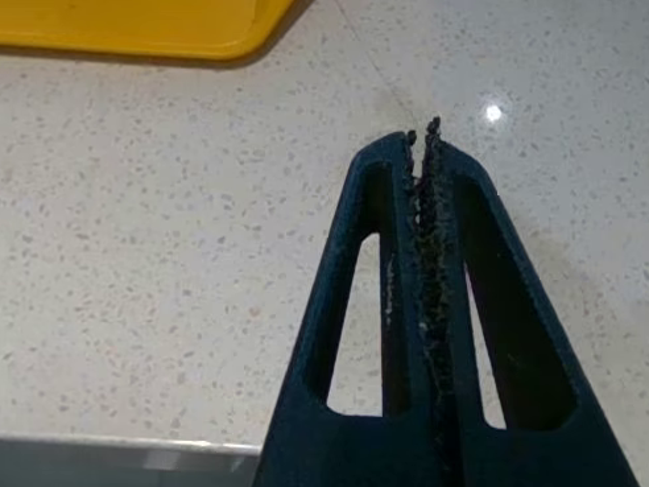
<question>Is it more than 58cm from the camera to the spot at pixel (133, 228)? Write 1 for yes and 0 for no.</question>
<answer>0</answer>
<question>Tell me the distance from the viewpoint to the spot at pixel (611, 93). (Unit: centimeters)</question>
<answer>Its depth is about 43.8cm.</answer>
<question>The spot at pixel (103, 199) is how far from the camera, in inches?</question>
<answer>Maybe 15.3in.</answer>
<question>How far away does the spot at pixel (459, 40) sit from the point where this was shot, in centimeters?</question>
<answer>The camera is 45.1cm from the spot at pixel (459, 40).</answer>
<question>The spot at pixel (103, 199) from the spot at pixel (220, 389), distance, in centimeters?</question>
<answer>It's about 10.4cm.</answer>
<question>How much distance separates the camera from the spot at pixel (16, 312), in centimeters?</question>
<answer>Roughly 36.4cm.</answer>
